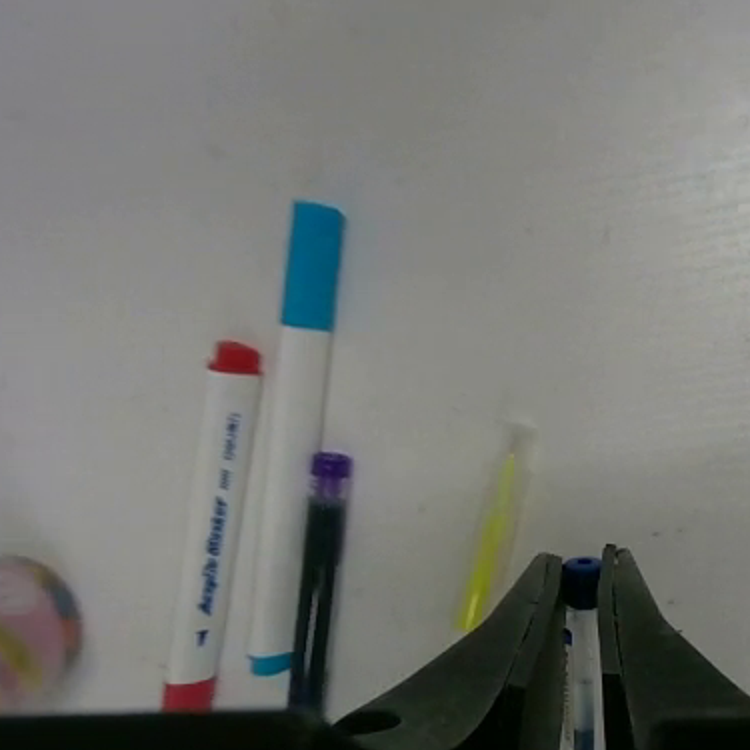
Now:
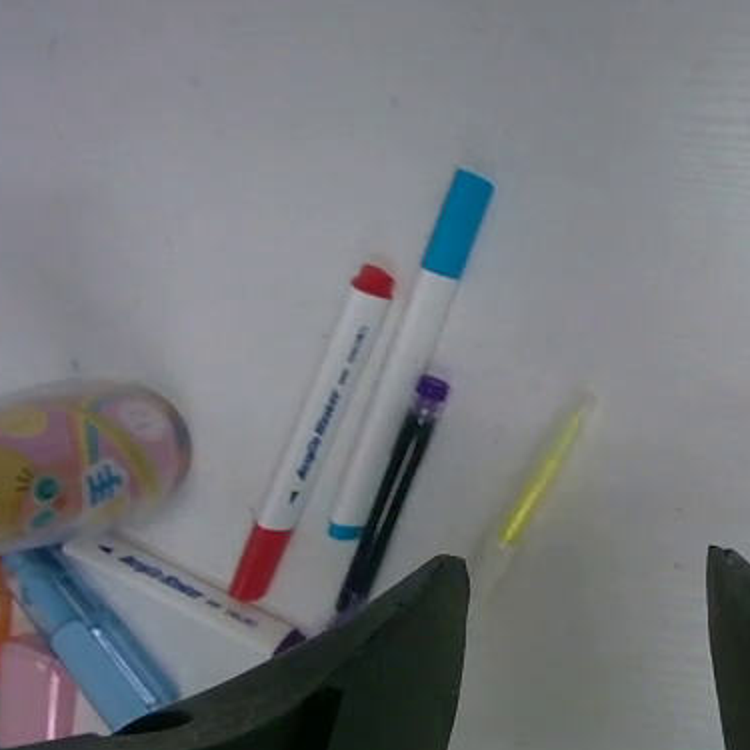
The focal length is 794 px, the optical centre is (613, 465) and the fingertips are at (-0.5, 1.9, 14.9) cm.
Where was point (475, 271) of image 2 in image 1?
[347, 316]
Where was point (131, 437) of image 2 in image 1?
out of view
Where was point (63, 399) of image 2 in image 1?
out of view
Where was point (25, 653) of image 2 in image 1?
out of view
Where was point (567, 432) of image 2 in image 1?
[505, 476]
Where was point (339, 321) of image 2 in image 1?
[203, 413]
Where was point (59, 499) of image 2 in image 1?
out of view
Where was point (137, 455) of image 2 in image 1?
[0, 635]
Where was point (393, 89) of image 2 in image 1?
[199, 134]
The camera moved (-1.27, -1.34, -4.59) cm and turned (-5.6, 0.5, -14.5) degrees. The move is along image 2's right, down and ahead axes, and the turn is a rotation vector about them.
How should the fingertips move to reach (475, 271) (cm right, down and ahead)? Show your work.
Same point in image 1: (347, 316)
Lens distortion: small
Corrected for the turn = (347, 316) rotated by (5.6, -0.5, 14.5) degrees = (389, 169)
Disparity in y = 169 - 271 = -102 px
Pixels from centre = 169 - 465 = -296 px
Depth = (focal length × move down - pixels from centre × move ahead) / disparity = (794 × (-1.34) - (-296) × (-4.59)) / (-102) = (-1063.96 - 1358.64) / (-102) = -2422.6 / (-102) = 23.8 cm
Right of the camera = (x - centre x) × depth / focal length = (475 - 613) × 23.8 / 794 = -4.1 cm
Down from the camera = (y - centre y) × depth / focal length = (271 - 465) × 23.8 / 794 = -5.8 cm
Offset = (right, down, depth) - fingertips = (-4.1, -5.8, 23.8) - (-0.5, 1.9, 14.9) = (-3.6, -7.7, 8.9) cm
If I closed now, would that point be between the fingertips? no
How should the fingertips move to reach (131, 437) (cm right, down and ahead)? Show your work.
Same point in image 1: out of view, so can't triangulate
Estimated depth ≈ 24.2 cm
Right of the camera ≈ -14.9 cm
Down from the camera ≈ -0.9 cm
Offset = (right, down, depth) - fingertips = (-14.9, -0.9, 24.2) - (-0.5, 1.9, 14.9) = (-14.4, -2.8, 9.3) cm
If I closed now, would that point be between the fingertips? no
